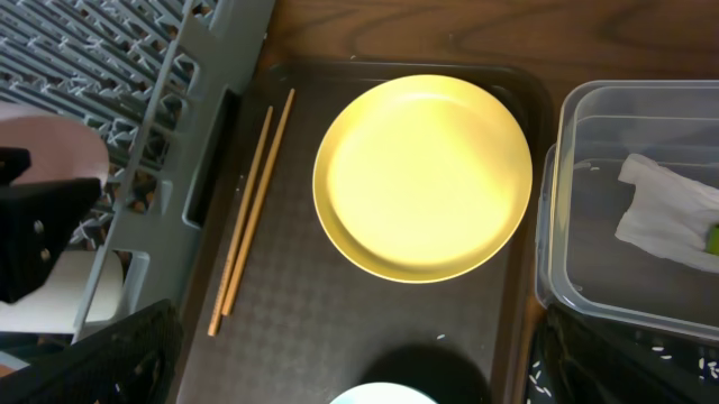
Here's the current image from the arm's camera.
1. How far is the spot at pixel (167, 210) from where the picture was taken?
about 33.9 cm
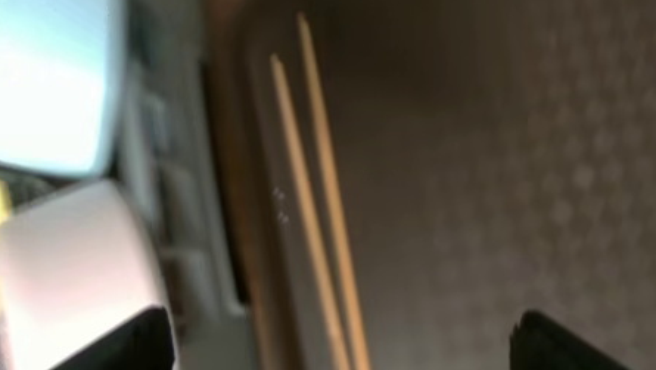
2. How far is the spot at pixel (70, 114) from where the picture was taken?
about 18.8 cm
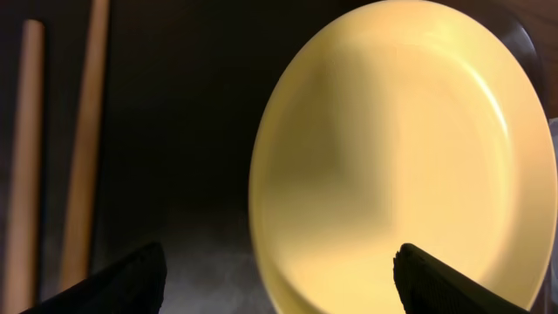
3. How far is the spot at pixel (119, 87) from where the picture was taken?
about 11.3 cm
